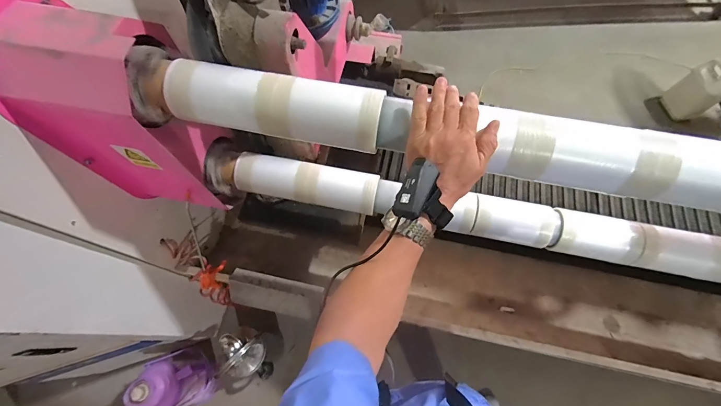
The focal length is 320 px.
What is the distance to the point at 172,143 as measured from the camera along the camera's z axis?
0.536 meters

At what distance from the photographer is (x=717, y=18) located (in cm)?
158.9

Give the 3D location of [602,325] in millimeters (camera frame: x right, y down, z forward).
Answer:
(735, 370, 969)

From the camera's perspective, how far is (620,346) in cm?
87.3

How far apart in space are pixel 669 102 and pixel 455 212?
173.9cm

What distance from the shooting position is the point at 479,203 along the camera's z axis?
26.15 inches

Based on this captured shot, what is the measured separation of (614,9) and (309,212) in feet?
7.033

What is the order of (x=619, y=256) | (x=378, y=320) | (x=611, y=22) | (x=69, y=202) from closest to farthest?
(x=378, y=320) < (x=69, y=202) < (x=619, y=256) < (x=611, y=22)

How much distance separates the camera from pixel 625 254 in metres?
0.629

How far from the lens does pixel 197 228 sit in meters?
1.011

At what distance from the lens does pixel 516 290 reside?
3.418ft

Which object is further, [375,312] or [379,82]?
[379,82]

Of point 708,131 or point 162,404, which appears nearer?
point 162,404

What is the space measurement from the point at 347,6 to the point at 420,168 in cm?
63.9

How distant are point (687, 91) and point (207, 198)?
2092 mm

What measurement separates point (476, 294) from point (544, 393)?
1.709 ft

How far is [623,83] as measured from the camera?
1686mm

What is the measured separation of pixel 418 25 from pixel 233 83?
1714mm

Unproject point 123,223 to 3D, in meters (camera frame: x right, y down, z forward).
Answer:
(-0.515, 0.045, 0.691)

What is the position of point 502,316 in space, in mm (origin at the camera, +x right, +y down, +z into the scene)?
(442, 351, 992)

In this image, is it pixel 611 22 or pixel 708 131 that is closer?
pixel 708 131

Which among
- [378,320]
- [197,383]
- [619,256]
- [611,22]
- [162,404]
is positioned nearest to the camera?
[378,320]

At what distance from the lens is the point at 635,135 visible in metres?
0.404
